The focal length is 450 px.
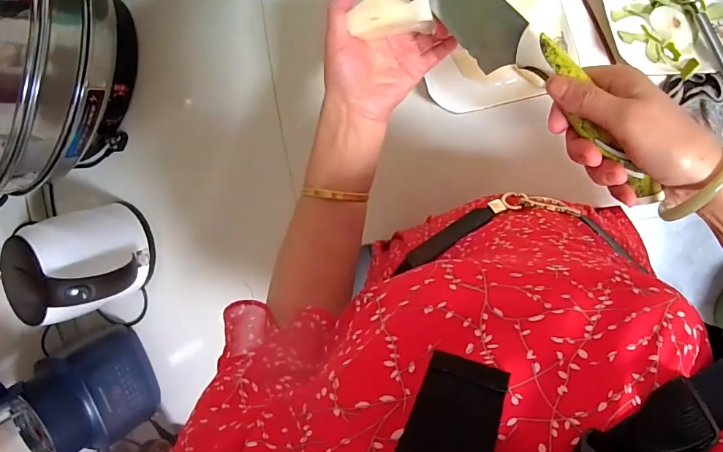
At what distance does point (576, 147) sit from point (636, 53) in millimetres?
334

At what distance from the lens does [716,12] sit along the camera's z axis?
40.3 cm

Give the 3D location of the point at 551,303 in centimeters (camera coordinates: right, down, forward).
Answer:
(8.8, 3.6, 19.5)

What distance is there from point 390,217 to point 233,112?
27.6 cm

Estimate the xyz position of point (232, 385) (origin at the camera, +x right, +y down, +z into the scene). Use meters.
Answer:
(-0.081, 0.095, 0.255)

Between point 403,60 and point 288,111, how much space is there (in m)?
0.28

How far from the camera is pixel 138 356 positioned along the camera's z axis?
2.312 ft

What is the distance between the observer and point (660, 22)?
0.43 m

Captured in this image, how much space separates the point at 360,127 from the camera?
36.2 centimetres

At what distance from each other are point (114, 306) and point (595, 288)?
76.7 centimetres

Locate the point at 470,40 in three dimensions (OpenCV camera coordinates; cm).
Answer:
(7.0, -12.5, 27.8)

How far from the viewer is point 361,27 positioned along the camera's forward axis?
31.6 centimetres

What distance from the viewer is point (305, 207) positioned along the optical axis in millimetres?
374

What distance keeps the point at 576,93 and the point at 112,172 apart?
29.20 inches

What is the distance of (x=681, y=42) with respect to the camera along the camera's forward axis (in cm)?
42.8

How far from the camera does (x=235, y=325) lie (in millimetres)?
318

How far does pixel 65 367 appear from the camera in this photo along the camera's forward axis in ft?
2.04
